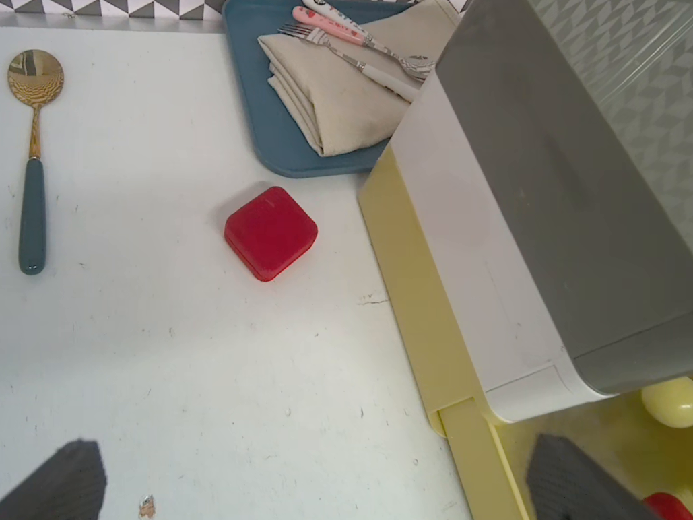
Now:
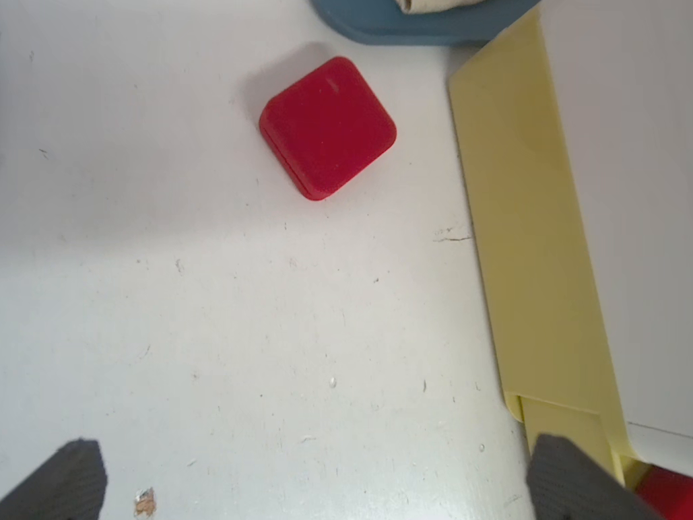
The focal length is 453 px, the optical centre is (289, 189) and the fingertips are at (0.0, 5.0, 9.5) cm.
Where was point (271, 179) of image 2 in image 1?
[234, 270]
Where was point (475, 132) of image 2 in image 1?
[376, 224]
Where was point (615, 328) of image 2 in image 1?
[463, 325]
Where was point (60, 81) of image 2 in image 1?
[94, 221]
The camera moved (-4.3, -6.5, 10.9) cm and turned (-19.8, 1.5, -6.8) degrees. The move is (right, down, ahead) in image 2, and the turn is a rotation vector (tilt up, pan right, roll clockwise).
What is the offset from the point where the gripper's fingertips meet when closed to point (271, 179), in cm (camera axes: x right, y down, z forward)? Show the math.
Match in image 1: (234, 270)
Lens distortion: small, but non-square pixels can throw off triangulation
Estimated depth ≈ 24.7 cm
Right of the camera = (x - centre x) × depth / focal length = (271 - 289) × 24.7 / 453 = -1.0 cm
Down from the camera = (y - centre y) × depth / focal length = (179 - 189) × 24.7 / 453 = -0.5 cm
Offset = (right, down, depth) - fingertips = (-1.0, -0.5, 24.7) - (0.0, 5.0, 9.5) = (-1.0, -5.5, 15.2) cm
Between the fingers? no
